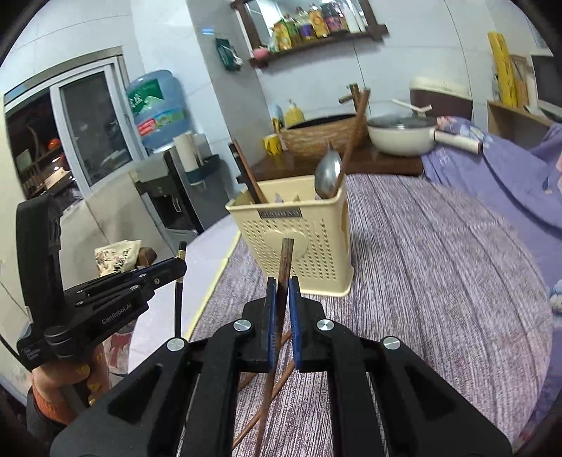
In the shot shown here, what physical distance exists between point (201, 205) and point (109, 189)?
1.747 feet

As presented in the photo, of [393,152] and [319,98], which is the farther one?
[319,98]

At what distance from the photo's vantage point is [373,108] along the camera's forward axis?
0.927 m

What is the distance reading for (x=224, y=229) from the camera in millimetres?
554

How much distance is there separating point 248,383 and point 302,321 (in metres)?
0.205

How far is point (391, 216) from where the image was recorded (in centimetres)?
40.3

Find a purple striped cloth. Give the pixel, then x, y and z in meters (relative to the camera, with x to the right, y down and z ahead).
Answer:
[422,264], at (0.219, 0.058, 0.280)

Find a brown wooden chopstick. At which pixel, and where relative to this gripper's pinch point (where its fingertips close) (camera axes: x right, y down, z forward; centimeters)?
(285,260), offset (0.2, -1.5, 1.0)

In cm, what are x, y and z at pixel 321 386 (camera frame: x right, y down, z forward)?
(4.5, 17.6, 18.8)

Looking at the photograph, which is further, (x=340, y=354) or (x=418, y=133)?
(x=418, y=133)

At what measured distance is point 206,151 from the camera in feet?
3.337

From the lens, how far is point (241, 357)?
6.6 cm

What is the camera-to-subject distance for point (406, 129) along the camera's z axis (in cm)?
56.2

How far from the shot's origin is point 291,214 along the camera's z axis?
0.233 m

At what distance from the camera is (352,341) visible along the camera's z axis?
0.219 ft

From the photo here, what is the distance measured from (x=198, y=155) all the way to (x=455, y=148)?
39.14 inches

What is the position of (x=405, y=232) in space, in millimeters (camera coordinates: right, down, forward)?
(230, 10, 352)

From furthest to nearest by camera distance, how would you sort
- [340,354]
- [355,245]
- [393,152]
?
1. [393,152]
2. [355,245]
3. [340,354]

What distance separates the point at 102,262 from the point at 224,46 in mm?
1102
